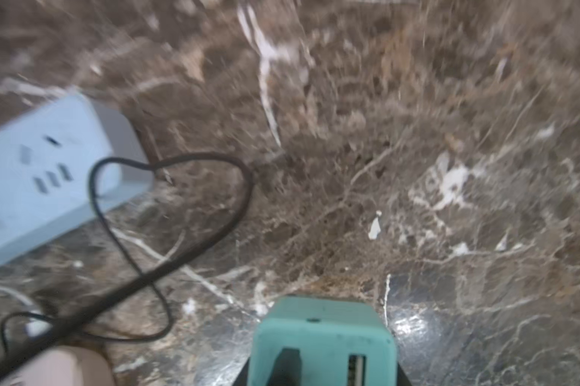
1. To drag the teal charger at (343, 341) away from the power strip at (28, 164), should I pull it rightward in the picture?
yes
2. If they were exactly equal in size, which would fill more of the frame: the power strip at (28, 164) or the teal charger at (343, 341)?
the teal charger
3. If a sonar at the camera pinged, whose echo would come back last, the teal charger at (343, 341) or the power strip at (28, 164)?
the power strip
